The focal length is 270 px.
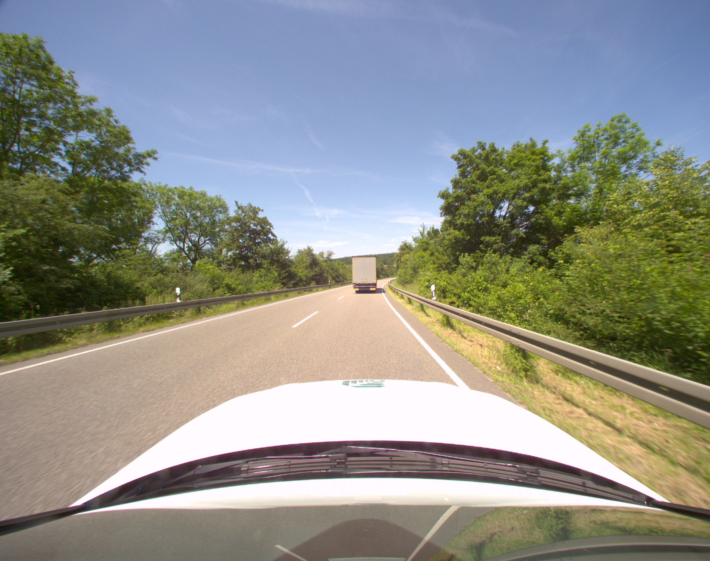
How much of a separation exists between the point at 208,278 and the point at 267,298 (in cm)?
492

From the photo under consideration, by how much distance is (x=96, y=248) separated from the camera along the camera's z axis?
35.4 ft

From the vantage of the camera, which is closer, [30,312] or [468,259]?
[30,312]

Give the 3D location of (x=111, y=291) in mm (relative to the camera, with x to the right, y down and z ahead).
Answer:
(-10586, 503, 11293)

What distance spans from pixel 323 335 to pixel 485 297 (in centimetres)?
870

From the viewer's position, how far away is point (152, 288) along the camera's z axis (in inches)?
551

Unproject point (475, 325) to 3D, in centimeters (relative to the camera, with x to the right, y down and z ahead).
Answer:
(251, 100, 578)

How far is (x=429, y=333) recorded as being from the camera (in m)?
7.40

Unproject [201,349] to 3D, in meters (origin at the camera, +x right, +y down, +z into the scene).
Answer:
(-3.62, 1.58, 6.05)

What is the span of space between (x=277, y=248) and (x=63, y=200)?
2308 centimetres

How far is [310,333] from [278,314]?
5026mm

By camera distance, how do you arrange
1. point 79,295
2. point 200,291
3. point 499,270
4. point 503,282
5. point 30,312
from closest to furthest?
1. point 30,312
2. point 79,295
3. point 503,282
4. point 499,270
5. point 200,291

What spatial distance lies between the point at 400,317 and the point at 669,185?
35.1 feet

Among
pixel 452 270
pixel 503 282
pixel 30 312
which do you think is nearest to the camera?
pixel 30 312

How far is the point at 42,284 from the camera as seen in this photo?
8385 mm

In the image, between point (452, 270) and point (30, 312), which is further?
point (452, 270)

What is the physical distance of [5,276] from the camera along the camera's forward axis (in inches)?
287

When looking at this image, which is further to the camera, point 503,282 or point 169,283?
point 169,283

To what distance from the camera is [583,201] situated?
41.9 feet

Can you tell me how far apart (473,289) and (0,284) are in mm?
16717

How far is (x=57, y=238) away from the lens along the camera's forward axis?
8958 mm

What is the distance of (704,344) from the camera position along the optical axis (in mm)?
3973

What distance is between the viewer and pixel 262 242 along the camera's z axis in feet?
112
